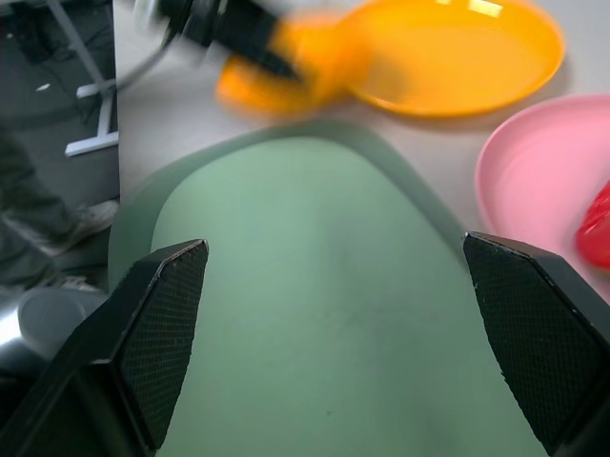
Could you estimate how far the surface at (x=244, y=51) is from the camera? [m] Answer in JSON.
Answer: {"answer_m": 0.260}
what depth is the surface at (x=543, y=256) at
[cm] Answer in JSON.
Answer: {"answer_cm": 7.4}
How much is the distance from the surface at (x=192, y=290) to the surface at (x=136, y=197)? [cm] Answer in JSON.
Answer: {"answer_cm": 21.0}
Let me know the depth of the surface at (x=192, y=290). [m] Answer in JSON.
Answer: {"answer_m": 0.088}
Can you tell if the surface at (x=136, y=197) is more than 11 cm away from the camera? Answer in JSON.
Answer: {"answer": true}
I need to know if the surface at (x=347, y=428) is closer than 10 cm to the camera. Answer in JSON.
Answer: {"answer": false}
